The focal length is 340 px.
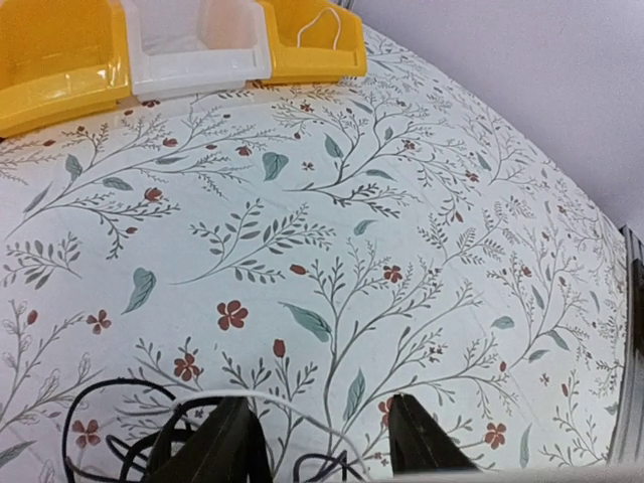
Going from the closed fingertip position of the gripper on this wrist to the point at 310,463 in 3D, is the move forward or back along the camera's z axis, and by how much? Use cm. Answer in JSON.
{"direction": "forward", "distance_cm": 3.8}

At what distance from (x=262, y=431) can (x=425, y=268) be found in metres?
0.149

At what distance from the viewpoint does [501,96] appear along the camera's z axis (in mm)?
528

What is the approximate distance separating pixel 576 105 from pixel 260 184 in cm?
55.4

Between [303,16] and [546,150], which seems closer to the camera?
[303,16]

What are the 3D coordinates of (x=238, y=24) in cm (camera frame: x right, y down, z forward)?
(-7.4, -19.7, 27.2)

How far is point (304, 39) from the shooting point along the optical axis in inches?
14.26

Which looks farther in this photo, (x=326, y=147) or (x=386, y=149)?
(x=386, y=149)

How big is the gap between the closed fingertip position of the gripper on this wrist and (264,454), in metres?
0.062

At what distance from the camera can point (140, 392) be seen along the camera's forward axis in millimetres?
129

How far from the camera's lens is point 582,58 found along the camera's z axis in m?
0.398

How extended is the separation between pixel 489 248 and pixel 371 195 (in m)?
0.111

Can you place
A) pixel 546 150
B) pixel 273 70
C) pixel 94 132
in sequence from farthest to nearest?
pixel 546 150 > pixel 273 70 > pixel 94 132

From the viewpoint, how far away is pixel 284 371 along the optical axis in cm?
15.7

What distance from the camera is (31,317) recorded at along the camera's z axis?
0.127 m

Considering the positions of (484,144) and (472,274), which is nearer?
(472,274)

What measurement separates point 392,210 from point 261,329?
138mm

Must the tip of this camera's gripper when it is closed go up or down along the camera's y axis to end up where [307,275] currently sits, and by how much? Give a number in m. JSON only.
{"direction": "up", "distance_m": 0.030}

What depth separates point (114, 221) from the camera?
0.176 metres

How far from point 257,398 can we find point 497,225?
0.256m

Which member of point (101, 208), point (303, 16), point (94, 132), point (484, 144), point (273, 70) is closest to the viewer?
point (101, 208)

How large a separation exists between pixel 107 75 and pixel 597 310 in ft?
1.581

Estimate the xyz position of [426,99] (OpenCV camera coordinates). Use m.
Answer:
(0.144, -0.185, 0.422)

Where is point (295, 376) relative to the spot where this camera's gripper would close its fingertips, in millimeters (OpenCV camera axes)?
(-12, 16, 63)

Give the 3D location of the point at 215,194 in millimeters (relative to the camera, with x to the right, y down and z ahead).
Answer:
(-66, -27, 211)

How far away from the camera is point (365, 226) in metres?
0.234

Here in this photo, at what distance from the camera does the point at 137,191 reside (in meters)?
0.194
